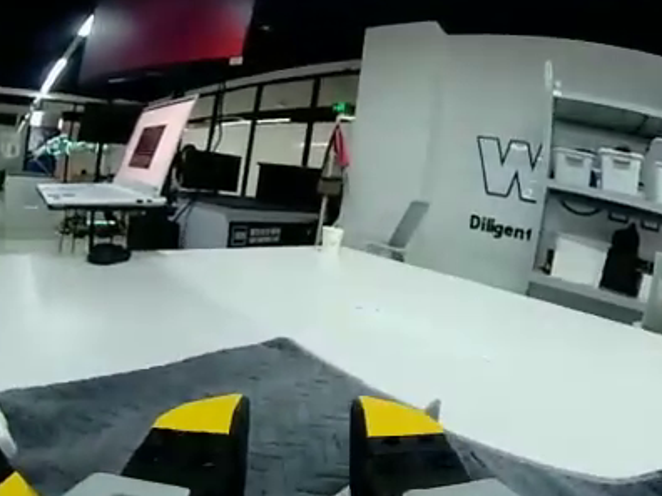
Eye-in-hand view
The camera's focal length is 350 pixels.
Measured from the camera, the closer of the surface at column 423, row 224 and the surface at column 363, row 338 is the surface at column 363, row 338.
In this image, the depth of the surface at column 106, row 42 is roughly 0.69m.
From the camera's viewpoint, the farther of the surface at column 525, row 226 and the surface at column 505, row 383 is the surface at column 525, row 226.
Relative to the camera, the surface at column 505, row 129 sits at a depth of 2.42m.
